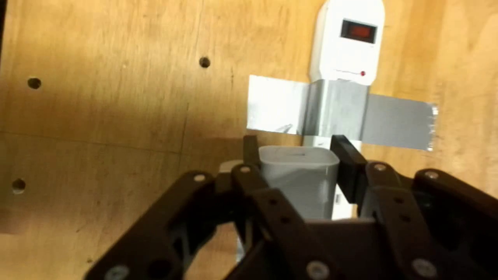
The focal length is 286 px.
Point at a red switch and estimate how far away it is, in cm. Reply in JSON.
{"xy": [360, 32], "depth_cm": 22.7}
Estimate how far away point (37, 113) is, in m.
0.219
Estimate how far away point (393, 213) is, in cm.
8.9
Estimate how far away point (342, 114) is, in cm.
23.5
